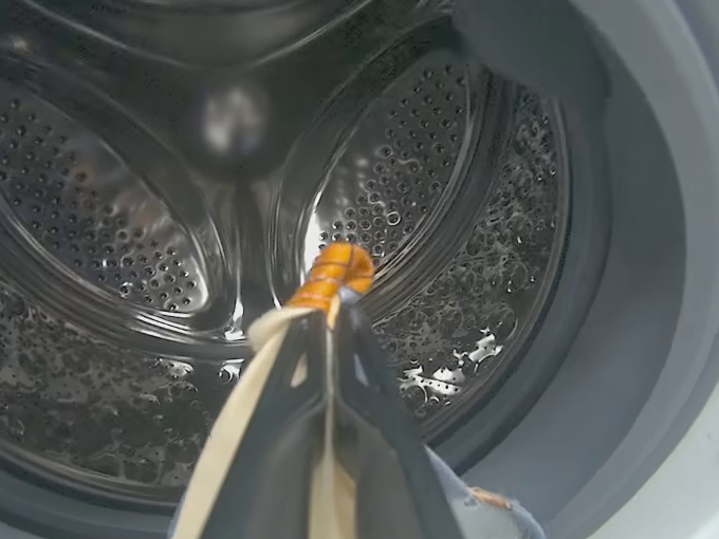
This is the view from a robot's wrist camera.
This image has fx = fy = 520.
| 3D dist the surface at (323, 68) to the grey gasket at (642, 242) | 32.8cm |
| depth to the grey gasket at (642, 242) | 17.0cm |
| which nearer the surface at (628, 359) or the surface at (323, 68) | the surface at (628, 359) |
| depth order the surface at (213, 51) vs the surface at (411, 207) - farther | the surface at (411, 207) |
